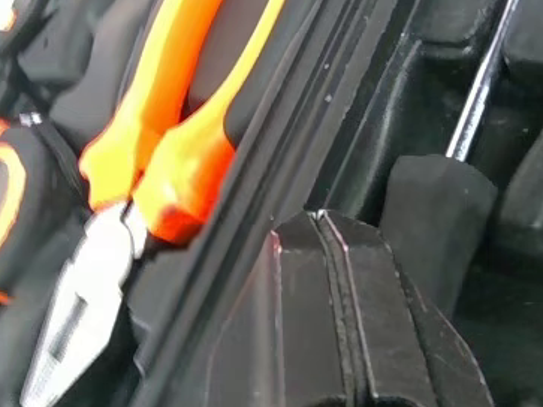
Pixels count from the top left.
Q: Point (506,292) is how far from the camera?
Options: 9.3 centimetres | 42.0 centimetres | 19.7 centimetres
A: 9.3 centimetres
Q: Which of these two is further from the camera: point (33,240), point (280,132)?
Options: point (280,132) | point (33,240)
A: point (33,240)
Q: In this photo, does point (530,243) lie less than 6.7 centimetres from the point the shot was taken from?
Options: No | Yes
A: No
